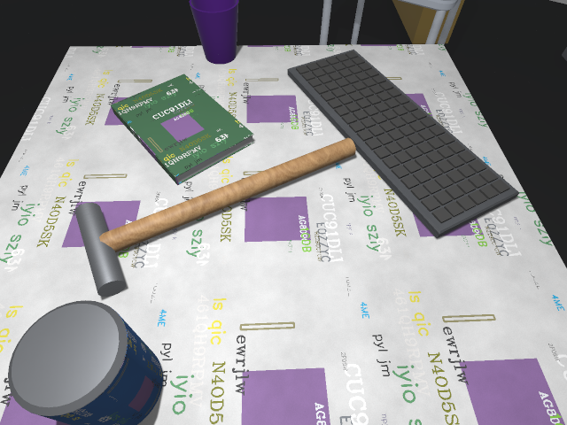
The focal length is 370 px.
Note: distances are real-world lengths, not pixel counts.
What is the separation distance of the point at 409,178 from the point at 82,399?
398mm

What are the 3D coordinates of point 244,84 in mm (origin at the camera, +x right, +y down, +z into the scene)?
(-62, -205, 600)

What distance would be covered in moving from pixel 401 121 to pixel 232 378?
1.306 ft

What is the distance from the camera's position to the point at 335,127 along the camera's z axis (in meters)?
0.54

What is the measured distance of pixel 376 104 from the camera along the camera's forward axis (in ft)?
1.82

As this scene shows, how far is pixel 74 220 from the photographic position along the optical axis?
439mm

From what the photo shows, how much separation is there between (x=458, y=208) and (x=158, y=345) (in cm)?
35.9

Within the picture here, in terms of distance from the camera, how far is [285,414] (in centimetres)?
32.4

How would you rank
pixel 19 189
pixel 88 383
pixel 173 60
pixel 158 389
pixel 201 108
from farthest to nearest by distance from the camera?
1. pixel 173 60
2. pixel 201 108
3. pixel 19 189
4. pixel 158 389
5. pixel 88 383

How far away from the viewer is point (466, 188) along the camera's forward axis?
1.501 feet

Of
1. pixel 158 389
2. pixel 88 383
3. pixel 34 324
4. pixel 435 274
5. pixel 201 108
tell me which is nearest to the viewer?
pixel 88 383

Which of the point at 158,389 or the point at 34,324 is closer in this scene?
the point at 34,324

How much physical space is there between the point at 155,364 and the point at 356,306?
0.20 meters

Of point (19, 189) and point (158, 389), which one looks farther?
point (19, 189)

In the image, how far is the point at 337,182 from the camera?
1.578ft

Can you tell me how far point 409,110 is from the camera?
0.54 m

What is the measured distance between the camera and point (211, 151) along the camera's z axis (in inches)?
19.18

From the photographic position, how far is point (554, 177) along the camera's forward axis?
133.2cm

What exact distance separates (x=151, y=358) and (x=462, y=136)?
48.8cm

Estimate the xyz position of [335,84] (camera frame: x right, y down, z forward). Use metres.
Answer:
(0.080, -0.197, 0.576)

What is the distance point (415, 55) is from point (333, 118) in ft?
0.81

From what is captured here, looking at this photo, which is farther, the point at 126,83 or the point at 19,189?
the point at 126,83

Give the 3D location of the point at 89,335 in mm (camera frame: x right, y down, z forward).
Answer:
(-131, 82, 252)
